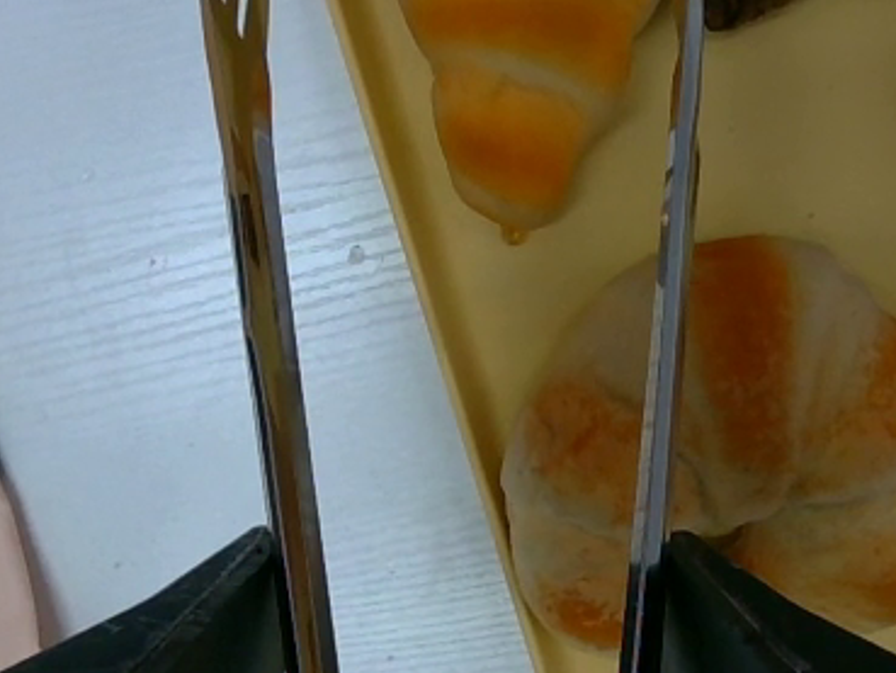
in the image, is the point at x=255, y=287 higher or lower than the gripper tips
higher
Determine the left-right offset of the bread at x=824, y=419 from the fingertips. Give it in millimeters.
73 millimeters right
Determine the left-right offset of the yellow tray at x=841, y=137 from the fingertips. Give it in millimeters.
88 millimeters right
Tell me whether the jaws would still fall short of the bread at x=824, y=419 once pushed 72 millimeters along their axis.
no
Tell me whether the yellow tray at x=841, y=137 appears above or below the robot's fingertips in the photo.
above
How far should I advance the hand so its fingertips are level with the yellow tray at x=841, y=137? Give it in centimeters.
11.6 centimeters
